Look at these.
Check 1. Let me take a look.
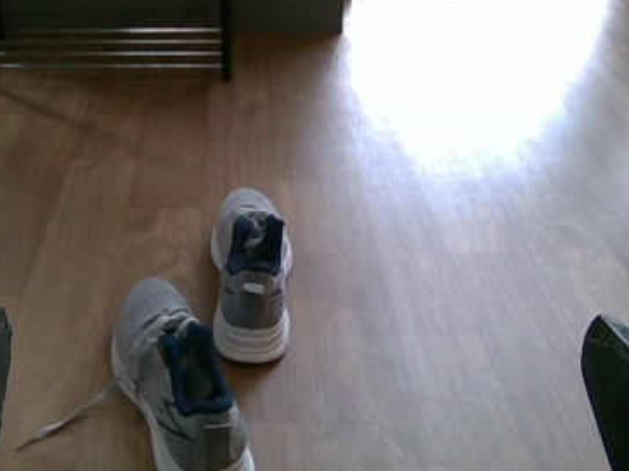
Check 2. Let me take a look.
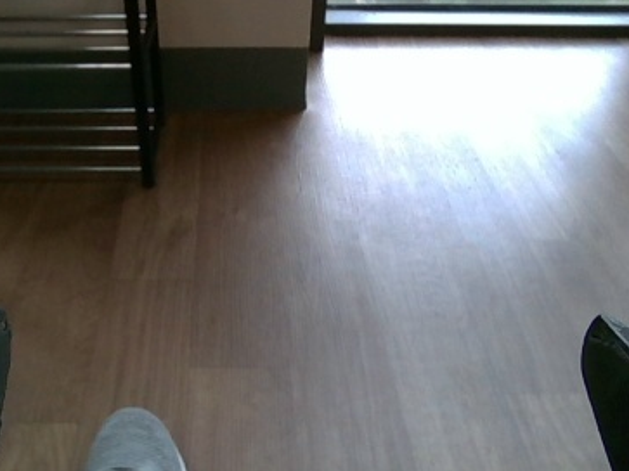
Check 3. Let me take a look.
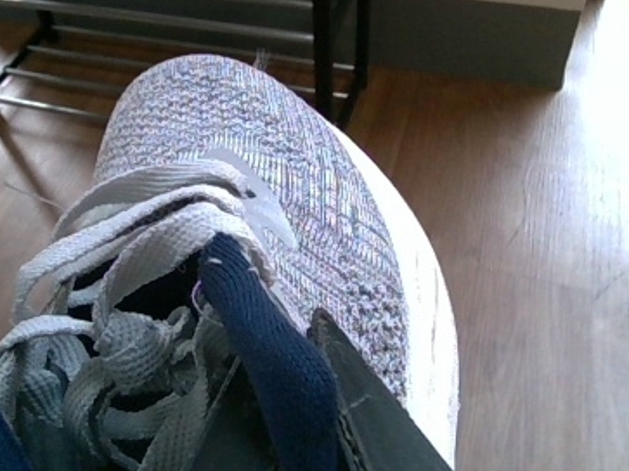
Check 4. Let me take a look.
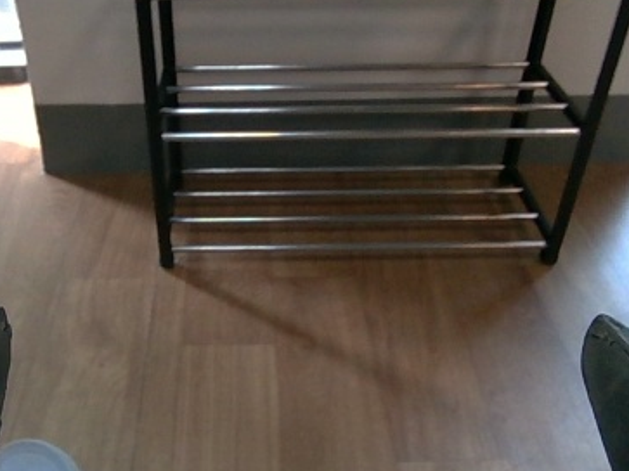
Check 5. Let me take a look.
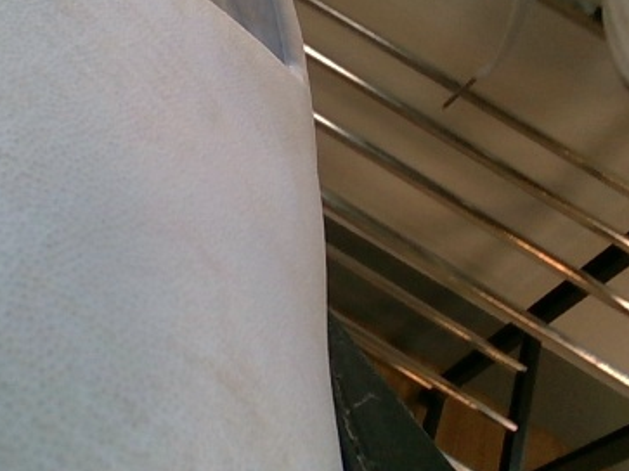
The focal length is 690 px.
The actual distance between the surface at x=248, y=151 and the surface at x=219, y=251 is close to 12 mm.
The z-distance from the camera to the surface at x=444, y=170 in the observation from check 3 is 855 mm.
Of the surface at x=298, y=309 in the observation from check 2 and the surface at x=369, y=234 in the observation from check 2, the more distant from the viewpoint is the surface at x=369, y=234 in the observation from check 2.
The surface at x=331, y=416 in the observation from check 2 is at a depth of 711 mm.
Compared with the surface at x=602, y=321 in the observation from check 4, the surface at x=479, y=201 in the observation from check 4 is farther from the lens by 933 mm.
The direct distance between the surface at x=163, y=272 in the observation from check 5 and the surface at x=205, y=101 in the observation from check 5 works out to 19 mm.
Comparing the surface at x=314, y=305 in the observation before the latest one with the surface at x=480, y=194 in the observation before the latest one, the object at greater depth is the surface at x=480, y=194 in the observation before the latest one.
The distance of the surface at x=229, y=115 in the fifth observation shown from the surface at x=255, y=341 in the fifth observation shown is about 23 mm.
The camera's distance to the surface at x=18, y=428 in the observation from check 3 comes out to 105 mm.
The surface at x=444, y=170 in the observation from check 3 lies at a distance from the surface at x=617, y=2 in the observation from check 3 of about 497 mm.
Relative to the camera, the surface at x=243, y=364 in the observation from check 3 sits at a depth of 77 mm.
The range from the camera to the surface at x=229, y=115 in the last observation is 71 mm.
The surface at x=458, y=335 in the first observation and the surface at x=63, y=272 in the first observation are 481 mm apart.
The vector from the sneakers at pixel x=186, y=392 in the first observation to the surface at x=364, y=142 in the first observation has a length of 673 mm.
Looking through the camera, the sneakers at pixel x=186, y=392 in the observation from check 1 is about 586 mm away.
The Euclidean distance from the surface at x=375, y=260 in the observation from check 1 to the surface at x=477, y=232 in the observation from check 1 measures 163 mm.
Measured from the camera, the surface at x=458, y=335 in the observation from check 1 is 817 mm away.
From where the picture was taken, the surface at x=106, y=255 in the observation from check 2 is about 875 mm away.
